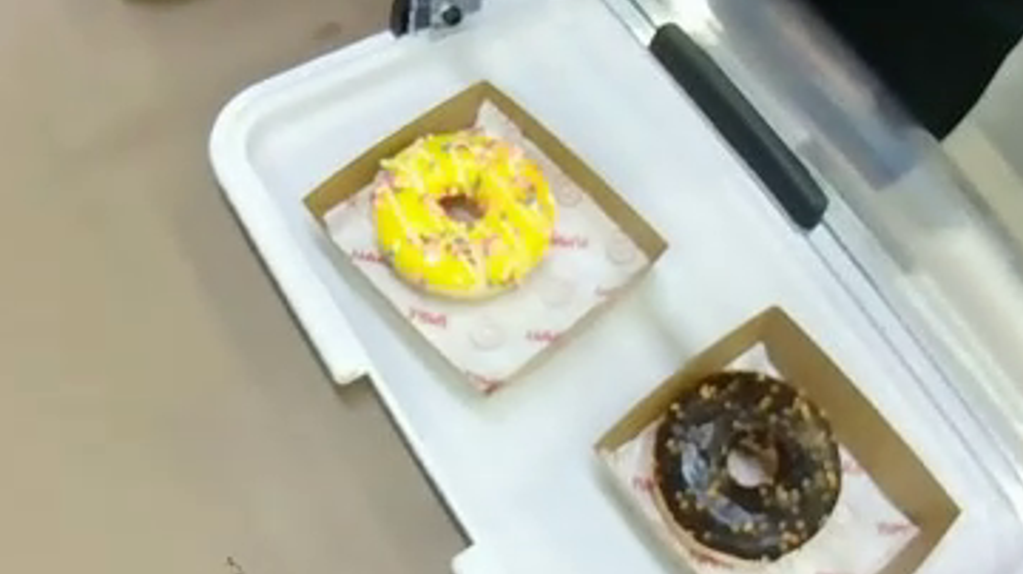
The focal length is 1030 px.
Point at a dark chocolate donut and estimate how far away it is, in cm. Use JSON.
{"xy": [751, 419], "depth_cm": 47.5}
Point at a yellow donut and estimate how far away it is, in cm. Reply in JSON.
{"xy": [467, 214], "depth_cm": 53.5}
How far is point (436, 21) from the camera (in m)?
0.555
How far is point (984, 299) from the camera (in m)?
0.347
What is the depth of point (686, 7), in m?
0.398
